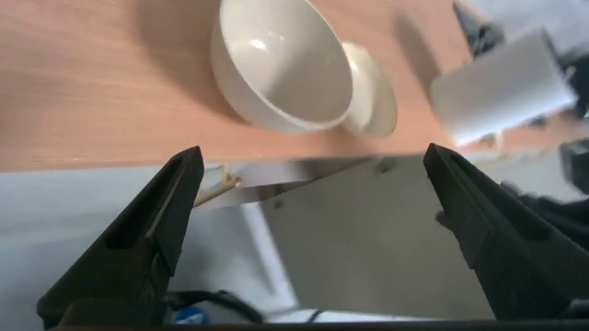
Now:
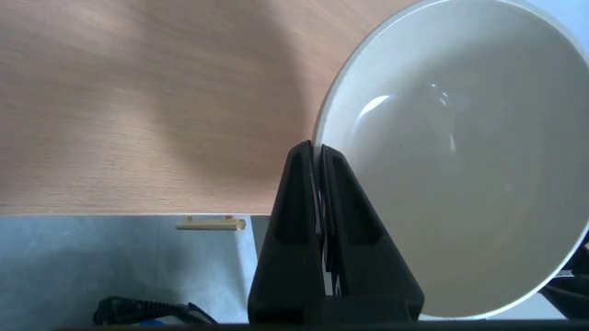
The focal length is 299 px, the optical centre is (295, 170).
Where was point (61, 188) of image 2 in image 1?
[123, 142]
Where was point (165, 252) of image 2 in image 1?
[189, 253]
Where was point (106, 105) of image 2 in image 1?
[136, 95]
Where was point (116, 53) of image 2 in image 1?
[134, 64]
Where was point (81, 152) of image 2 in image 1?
[128, 122]
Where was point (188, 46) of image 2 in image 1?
[175, 53]
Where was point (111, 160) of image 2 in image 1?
[145, 125]
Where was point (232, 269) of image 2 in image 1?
[253, 260]
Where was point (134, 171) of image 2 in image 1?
[160, 130]
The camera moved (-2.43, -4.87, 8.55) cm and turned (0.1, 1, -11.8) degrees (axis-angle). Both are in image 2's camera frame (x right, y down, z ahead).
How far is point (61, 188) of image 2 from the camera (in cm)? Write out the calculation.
In image 1: (123, 142)
Lens distortion: small
Corrected for the turn = (123, 142) rotated by (-0.1, -1, 11.8) degrees = (126, 107)
Disparity in y = 107 − 188 = -81 px
Pixels from centre = 107 − 170 = -63 px
Depth = (focal length × move down − pixels from centre × move ahead) / disparity = (299 × (-4.87) − (-63) × 8.55) / (-81) = (-1456.13 − (-538.65)) / (-81) = -917.48 / (-81) = 11.3 cm
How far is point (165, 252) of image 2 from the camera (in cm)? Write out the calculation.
In image 1: (189, 253)
Lens distortion: small
Corrected for the turn = (189, 253) rotated by (-0.1, -1, 11.8) degrees = (168, 230)
Disparity in y = 230 − 252 = -22 px
Pixels from centre = 230 − 170 = 60 px
Depth = (focal length × move down − pixels from centre × move ahead) / disparity = (299 × (-4.87) − 60 × 8.55) / (-22) = (-1456.13 − 513) / (-22) = -1969.13 / (-22) = 89.5 cm
